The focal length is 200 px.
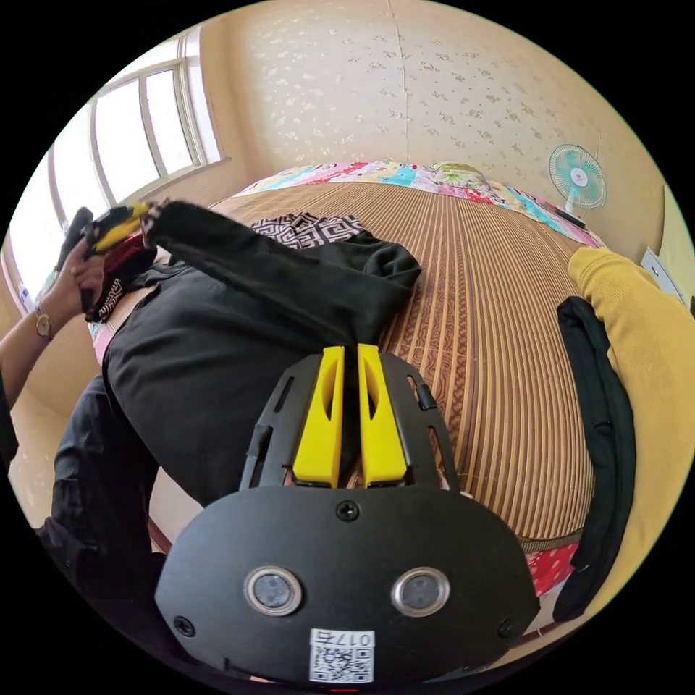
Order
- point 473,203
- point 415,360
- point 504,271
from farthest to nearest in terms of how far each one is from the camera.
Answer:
point 473,203 > point 504,271 > point 415,360

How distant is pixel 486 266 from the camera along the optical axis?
29.3 cm

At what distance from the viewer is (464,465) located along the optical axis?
132mm

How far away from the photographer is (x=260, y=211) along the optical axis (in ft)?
1.91

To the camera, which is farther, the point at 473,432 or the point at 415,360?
the point at 415,360

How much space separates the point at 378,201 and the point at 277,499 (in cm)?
70.9

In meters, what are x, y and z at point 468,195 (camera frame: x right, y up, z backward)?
(0.522, 0.678, -0.618)

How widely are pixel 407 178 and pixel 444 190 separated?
11.04 inches

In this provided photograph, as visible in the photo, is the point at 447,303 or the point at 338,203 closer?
the point at 447,303

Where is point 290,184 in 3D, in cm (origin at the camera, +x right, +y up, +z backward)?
(-32.4, 96.5, -89.0)

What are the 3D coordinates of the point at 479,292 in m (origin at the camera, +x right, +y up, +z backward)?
(0.191, 0.088, -0.249)

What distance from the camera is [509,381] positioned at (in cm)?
16.8

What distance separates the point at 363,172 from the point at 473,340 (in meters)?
1.30

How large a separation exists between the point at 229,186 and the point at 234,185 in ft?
0.20

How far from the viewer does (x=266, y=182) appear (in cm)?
112.2

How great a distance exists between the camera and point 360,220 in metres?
0.42

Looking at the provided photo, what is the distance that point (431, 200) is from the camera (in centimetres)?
54.1

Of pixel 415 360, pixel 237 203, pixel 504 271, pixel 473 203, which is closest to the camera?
pixel 415 360

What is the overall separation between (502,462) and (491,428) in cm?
3.2

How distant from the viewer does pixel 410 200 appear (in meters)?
0.53

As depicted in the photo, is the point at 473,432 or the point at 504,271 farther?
the point at 504,271

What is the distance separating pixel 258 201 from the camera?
27.75 inches

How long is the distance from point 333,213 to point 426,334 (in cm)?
46.0
